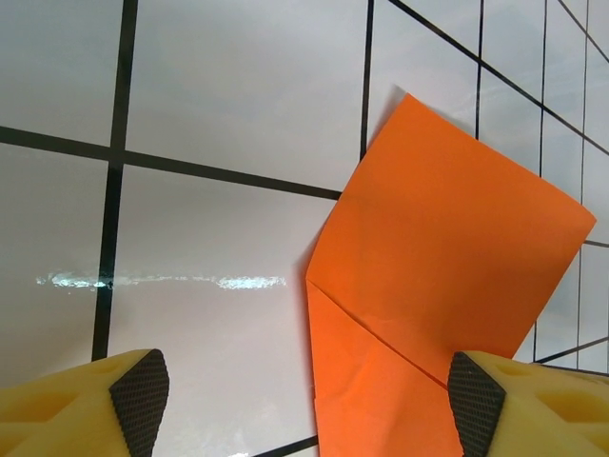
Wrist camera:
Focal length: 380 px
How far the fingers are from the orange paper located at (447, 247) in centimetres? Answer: roughly 12.0 centimeters
